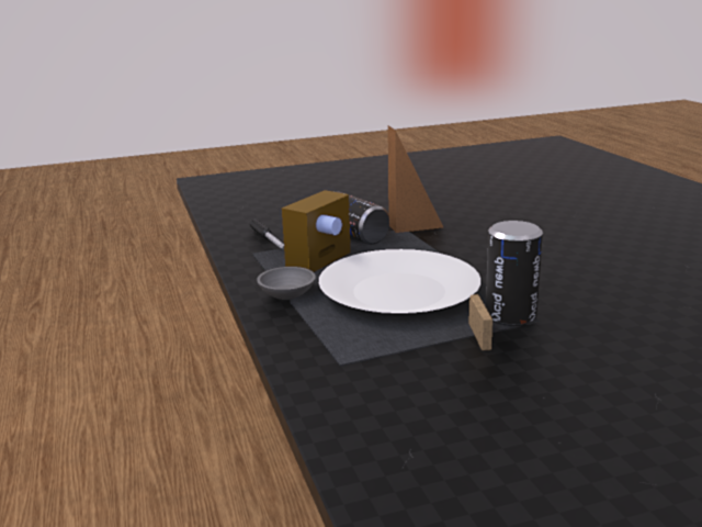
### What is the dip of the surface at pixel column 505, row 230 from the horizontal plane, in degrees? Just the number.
2

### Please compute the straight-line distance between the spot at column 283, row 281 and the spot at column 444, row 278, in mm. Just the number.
235

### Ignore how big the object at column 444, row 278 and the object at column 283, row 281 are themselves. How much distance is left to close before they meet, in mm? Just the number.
6

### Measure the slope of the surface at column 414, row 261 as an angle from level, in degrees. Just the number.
25

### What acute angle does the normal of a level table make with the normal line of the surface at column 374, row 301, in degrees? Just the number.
3

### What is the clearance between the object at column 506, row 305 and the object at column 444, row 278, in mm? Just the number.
18

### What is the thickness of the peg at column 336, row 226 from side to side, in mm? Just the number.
25

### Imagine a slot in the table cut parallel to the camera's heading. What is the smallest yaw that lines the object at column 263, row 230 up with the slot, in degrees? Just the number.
26

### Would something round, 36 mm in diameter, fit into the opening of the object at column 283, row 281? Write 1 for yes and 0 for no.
1

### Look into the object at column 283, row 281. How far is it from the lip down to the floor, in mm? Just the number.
21

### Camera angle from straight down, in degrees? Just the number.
68

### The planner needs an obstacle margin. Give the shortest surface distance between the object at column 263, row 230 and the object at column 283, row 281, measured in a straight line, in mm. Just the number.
123

